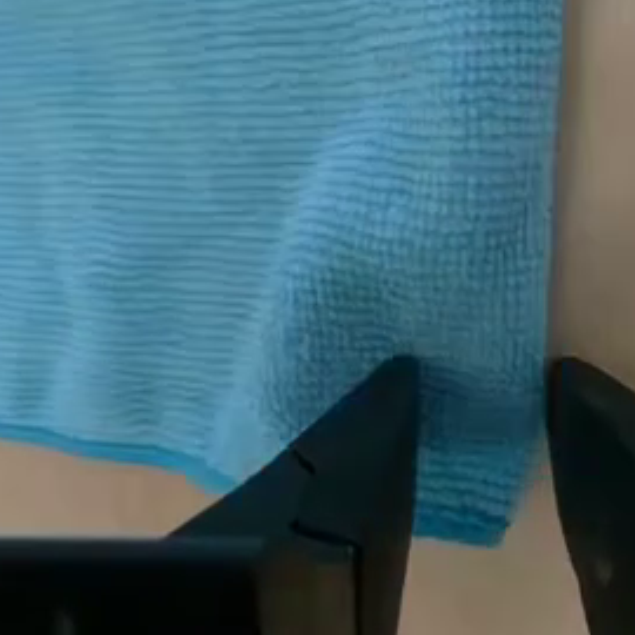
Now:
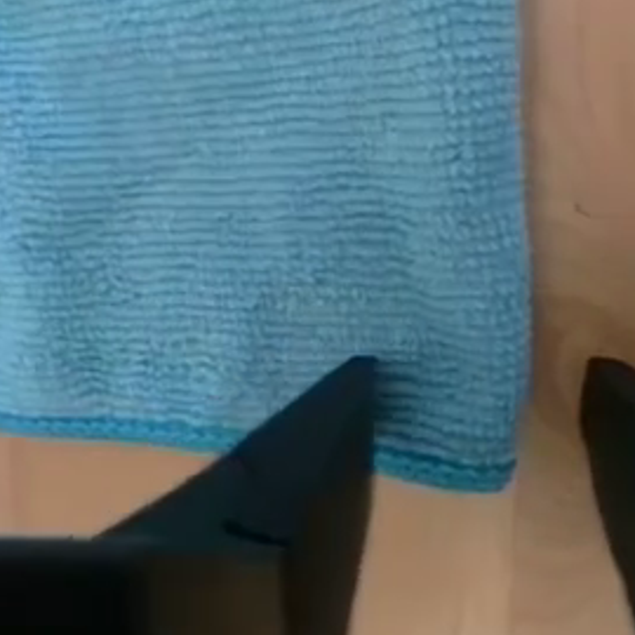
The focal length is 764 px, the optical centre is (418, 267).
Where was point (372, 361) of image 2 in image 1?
on the gripper
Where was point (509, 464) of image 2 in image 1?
moved
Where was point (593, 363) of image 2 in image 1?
on the gripper
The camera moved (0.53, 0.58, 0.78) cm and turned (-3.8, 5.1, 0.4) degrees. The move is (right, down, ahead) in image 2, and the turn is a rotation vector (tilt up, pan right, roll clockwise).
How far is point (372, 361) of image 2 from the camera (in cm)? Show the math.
In image 1: it moves with the camera, so can't triangulate
Estimated depth ~ 10.1 cm
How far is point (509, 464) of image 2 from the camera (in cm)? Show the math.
In image 1: it moved, so can't triangulate
Estimated depth ~ 10.3 cm
